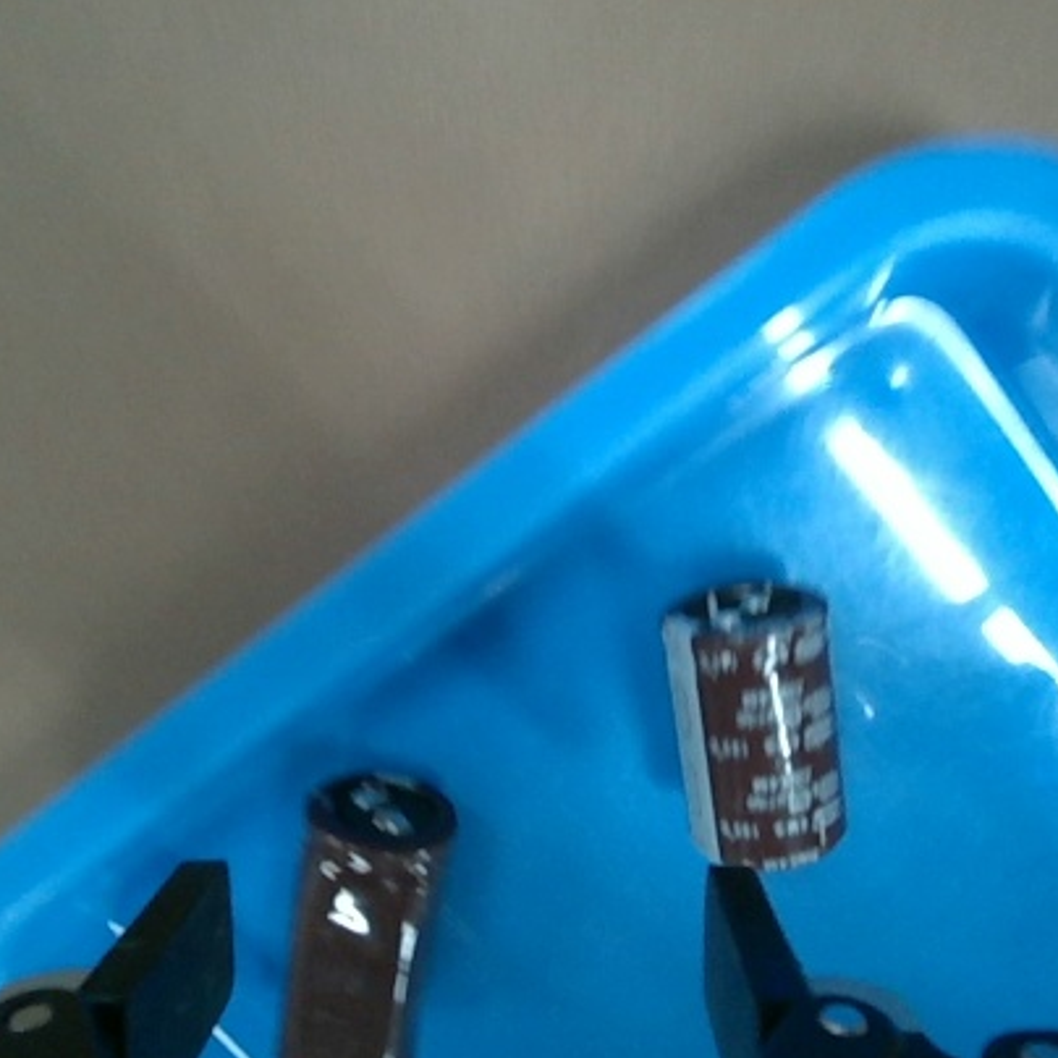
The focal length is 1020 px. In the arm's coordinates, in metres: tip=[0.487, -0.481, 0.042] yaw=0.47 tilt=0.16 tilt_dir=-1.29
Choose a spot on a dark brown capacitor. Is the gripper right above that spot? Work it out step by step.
Dark brown capacitor: at (378, 828)
Going straight down, the gripper lands at: (487, 793)
Error right in the picture ~ -0.019 m
Error up in the picture ~ 0.003 m
Picture right, in the arm's axes = (cos(yaw), sin(yaw)) = (cos(0.47), sin(0.47)) = (0.892, 0.453)
Picture up, in the arm's axes = (-sin(yaw), cos(yaw)) = (-0.453, 0.892)
Move = error right * picture right + error up * picture up = -0.019 * (0.892, 0.453) + 0.003 * (-0.453, 0.892) = (-0.018, -0.006) m
Target = tip + move = (0.487, -0.481) + (-0.018, -0.006) = (0.469, -0.487) m
Distance to move = sqrt((-0.018)**2 + (-0.006)**2) = 0.019 m
Lined up (within 0.02 m)? 0.019 < 0.02, so yes
